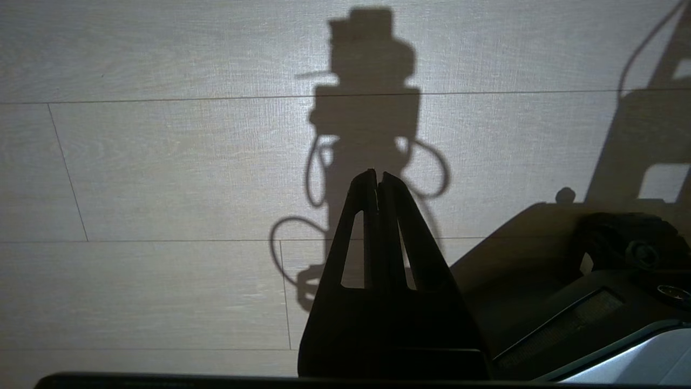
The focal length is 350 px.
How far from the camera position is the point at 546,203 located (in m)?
0.478

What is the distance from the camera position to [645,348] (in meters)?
0.254

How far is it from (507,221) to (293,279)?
31.5 centimetres

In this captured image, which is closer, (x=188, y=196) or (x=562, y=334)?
(x=562, y=334)

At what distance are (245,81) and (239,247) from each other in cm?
22.8

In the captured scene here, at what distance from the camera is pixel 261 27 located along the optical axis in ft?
1.359

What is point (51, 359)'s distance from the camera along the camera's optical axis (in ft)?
1.960

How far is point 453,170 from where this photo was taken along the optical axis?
0.466 metres

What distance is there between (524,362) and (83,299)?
62.0 cm

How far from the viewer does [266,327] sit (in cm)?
55.7

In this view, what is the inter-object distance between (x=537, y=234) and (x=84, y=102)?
0.630 metres

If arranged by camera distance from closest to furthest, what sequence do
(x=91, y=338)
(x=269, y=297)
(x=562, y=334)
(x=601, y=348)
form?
1. (x=601, y=348)
2. (x=562, y=334)
3. (x=269, y=297)
4. (x=91, y=338)

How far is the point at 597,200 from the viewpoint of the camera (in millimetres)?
474

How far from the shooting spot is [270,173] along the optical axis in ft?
1.545

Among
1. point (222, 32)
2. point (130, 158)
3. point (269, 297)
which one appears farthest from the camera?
point (269, 297)

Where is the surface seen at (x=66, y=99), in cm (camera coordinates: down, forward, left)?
(-12.7, 44.8, 35.9)

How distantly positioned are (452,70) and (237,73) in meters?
0.262

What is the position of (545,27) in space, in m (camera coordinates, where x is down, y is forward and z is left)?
(-0.199, 0.408, -0.231)

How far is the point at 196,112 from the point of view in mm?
448

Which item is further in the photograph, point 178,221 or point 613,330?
point 178,221

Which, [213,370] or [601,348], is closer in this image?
[601,348]

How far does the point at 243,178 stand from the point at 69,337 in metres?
0.426

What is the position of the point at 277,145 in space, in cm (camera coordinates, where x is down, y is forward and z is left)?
(-7.0, 45.9, 9.1)
